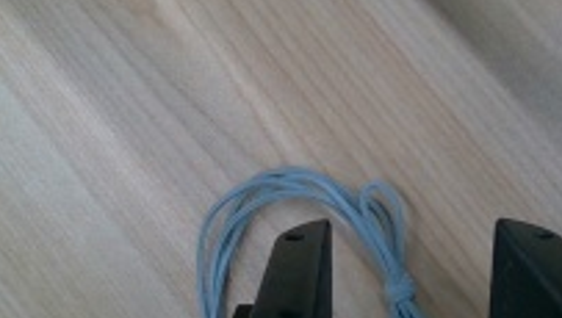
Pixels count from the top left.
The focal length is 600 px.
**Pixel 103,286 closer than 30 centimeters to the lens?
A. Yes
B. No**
A

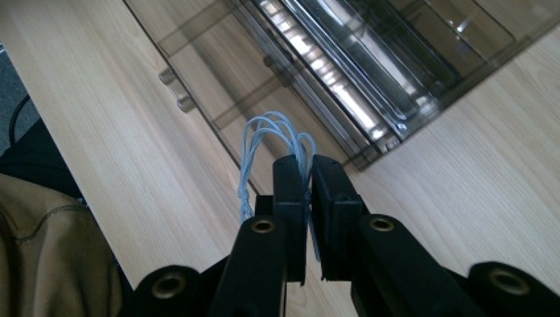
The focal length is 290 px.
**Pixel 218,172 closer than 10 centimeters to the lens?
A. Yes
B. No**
B

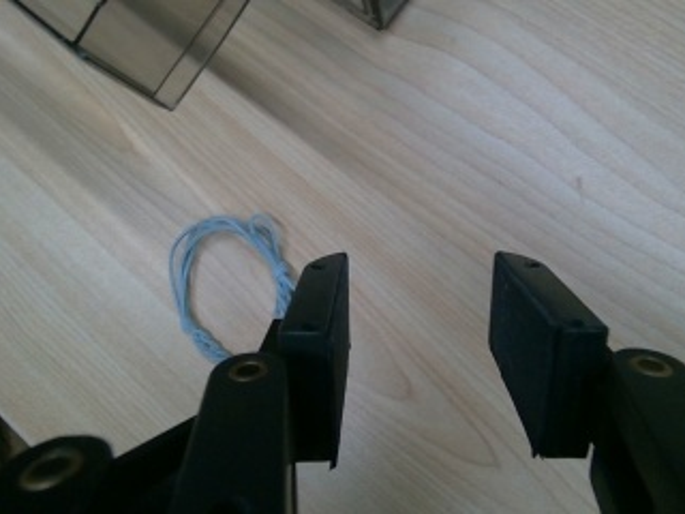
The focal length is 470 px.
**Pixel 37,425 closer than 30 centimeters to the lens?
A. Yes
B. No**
A

